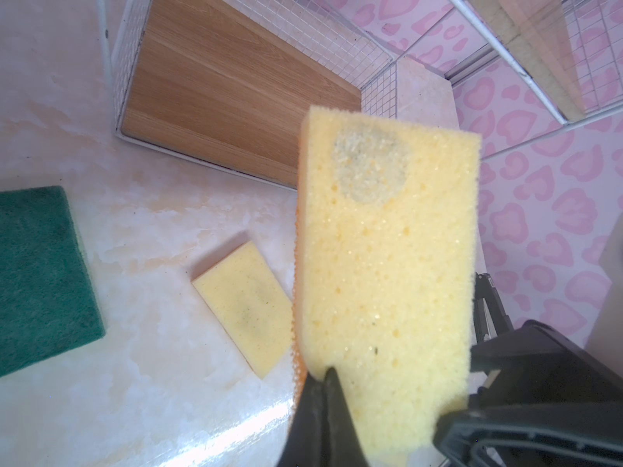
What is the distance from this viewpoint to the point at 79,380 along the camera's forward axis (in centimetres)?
20.9

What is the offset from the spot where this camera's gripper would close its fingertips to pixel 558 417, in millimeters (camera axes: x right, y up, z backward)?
(90, -13, 0)

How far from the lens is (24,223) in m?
0.19

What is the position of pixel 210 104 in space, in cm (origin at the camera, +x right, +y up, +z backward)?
(-10.9, 13.1, -28.7)

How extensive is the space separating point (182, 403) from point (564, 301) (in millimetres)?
720

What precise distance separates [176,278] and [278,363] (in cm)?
14.1

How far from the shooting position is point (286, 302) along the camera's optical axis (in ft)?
0.96

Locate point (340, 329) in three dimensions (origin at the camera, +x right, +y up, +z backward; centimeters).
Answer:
(0.9, -3.0, -8.6)

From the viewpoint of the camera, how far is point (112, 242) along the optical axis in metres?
0.23

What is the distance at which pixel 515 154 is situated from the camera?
0.59 m

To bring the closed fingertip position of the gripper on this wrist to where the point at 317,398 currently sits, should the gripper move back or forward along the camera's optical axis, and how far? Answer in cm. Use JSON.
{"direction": "back", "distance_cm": 1.8}

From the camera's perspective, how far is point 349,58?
1.464 feet

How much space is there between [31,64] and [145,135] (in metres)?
0.09

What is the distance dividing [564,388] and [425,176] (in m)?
0.13

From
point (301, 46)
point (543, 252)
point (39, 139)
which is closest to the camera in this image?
point (39, 139)

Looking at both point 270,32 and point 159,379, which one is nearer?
point 159,379

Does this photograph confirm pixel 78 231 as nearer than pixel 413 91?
Yes

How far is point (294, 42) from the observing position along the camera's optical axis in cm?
38.3

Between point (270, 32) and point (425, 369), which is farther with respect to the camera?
point (270, 32)

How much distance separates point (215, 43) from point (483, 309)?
63.3 cm

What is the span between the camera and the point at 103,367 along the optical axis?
0.22 metres

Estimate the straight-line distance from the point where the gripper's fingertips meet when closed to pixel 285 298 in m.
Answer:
0.20

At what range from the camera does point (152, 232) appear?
25.1 centimetres

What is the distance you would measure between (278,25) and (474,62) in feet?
1.70

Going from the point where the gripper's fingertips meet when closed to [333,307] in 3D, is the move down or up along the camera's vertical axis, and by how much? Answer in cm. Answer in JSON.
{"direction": "up", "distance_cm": 2.8}

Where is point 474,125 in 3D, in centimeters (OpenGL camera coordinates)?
(42.1, 25.9, -65.9)

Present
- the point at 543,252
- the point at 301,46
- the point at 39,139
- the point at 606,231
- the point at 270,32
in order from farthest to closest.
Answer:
1. the point at 543,252
2. the point at 606,231
3. the point at 301,46
4. the point at 270,32
5. the point at 39,139
